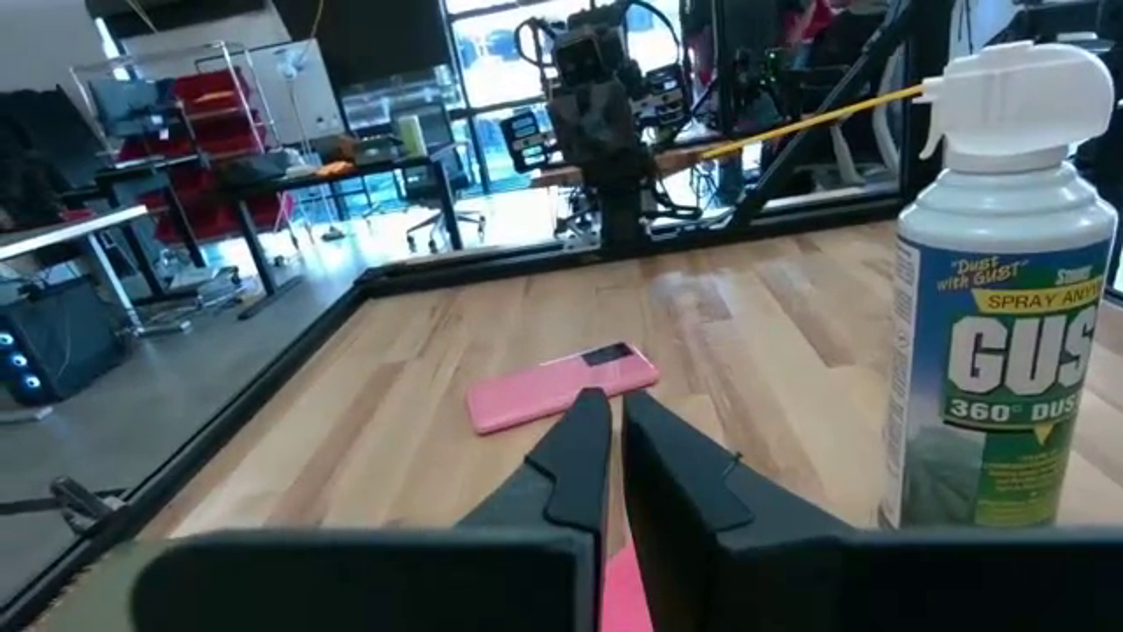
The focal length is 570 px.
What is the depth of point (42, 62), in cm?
390.8
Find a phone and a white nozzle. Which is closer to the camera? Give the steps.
Phone: at (529, 395), depth ≈ 46.2 cm
White nozzle: at (1020, 97), depth ≈ 18.3 cm
Depths: 18.3 < 46.2
Answer: white nozzle
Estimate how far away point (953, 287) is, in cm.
20.3
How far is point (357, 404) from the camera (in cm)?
50.8
